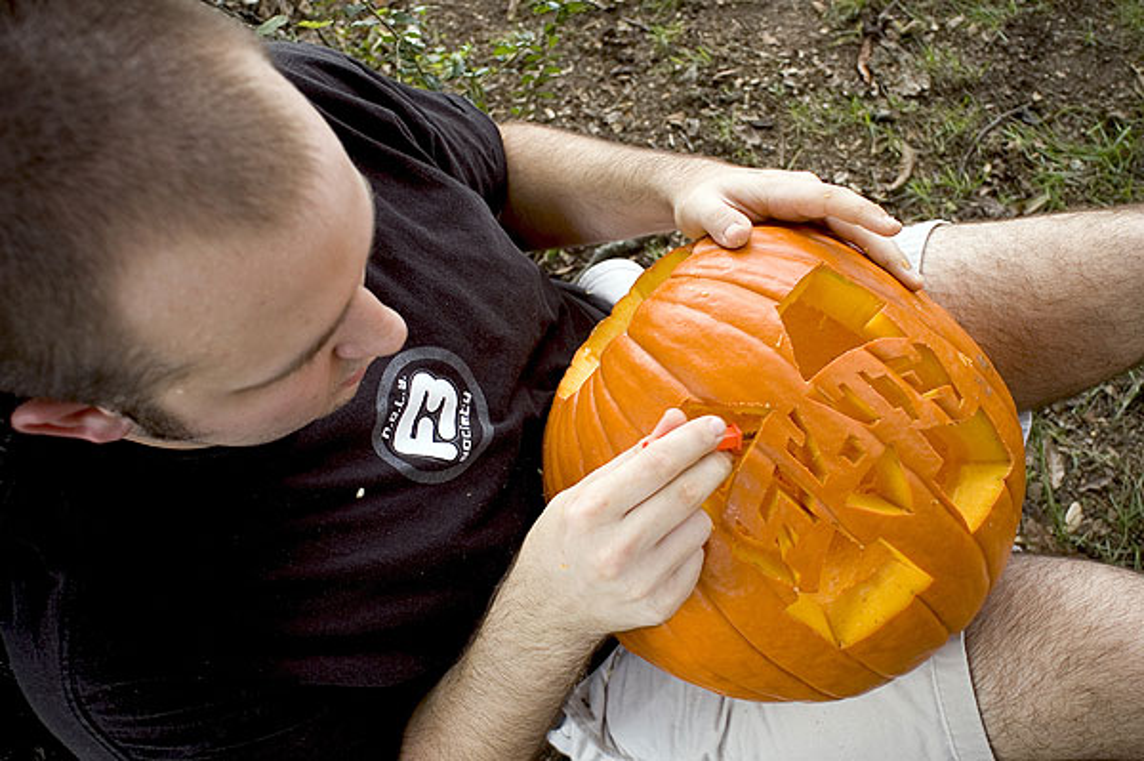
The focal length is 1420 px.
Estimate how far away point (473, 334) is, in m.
0.99
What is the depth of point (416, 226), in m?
1.00
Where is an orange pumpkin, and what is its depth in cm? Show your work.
Location: (811, 462)
Opposite edges: (689, 248), (918, 660)
Size in the image = sqrt((918 - 689)**2 + (660 - 248)**2) = 471 px
Real size ~ 28.0 cm
Depth = focal length * real size / size in the image = 1420 * 28.0 / 471 = 84.4 cm
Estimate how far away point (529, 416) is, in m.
1.01
